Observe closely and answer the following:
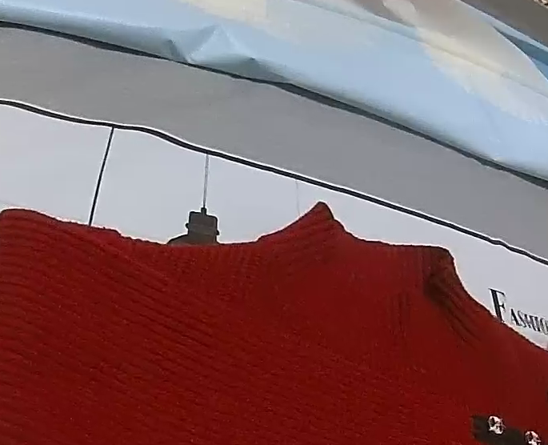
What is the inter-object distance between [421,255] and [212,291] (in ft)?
0.533

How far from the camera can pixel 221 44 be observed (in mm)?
479

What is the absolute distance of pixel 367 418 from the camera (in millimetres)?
297

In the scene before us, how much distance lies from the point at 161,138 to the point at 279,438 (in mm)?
222

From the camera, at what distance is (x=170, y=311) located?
0.285m

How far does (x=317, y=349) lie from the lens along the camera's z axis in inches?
12.32

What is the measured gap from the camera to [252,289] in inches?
12.63

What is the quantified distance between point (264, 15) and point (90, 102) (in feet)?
0.687

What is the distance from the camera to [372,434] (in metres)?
0.291

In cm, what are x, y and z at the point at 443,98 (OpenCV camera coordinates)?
(17.1, -12.8, 57.8)

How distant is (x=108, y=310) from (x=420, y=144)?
1.168 ft

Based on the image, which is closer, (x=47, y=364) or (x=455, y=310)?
(x=47, y=364)

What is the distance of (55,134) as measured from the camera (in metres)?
0.368

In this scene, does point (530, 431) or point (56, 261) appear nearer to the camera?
point (56, 261)

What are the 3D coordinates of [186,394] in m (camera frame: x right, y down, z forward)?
(-0.039, 0.078, 0.263)

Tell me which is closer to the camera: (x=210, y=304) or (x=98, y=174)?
(x=210, y=304)

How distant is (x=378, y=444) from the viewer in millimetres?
289

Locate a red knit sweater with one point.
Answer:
(226, 377)
